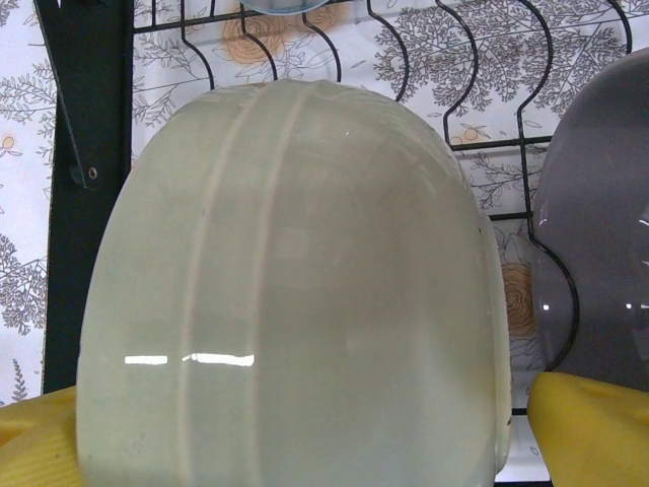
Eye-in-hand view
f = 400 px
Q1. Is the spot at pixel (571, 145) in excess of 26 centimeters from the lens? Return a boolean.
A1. False

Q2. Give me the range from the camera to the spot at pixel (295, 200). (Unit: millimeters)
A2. About 65 millimeters.

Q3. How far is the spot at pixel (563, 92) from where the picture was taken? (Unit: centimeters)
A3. About 21.5 centimeters.

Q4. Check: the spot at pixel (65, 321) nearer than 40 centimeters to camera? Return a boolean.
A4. True

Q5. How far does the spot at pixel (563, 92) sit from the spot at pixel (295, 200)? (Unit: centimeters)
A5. About 21.5 centimeters.

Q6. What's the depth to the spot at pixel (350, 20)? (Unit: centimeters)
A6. About 23.7 centimeters.

